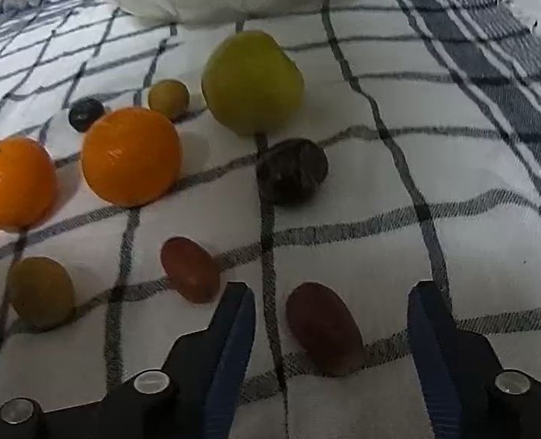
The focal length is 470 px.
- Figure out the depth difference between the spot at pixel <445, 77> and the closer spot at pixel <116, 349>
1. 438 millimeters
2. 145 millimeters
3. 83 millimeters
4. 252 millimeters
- 3. 83 millimeters
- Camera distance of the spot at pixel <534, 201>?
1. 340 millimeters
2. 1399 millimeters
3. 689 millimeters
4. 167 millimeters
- 4. 167 millimeters
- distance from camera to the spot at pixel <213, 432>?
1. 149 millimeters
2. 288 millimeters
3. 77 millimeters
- 3. 77 millimeters
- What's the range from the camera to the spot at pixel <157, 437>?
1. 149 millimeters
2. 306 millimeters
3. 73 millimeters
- 3. 73 millimeters
